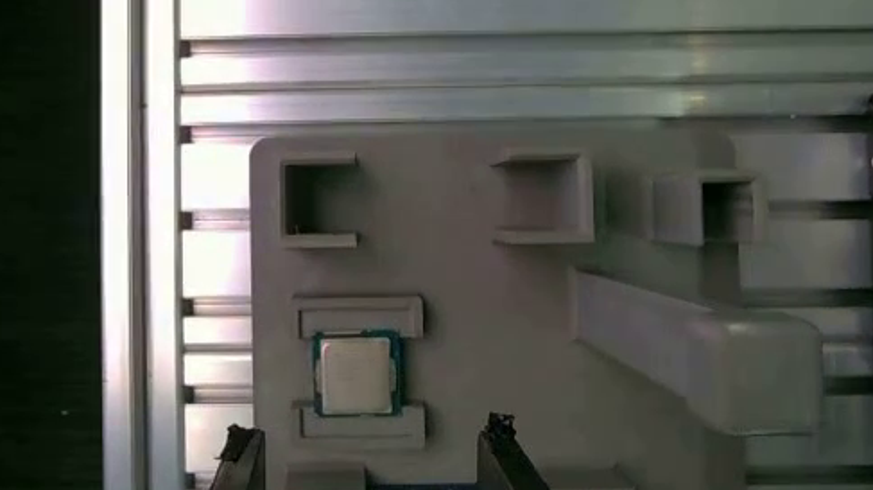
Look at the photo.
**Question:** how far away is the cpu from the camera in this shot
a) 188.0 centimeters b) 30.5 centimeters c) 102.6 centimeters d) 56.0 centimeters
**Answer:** b

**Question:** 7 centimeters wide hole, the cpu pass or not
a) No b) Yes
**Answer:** b

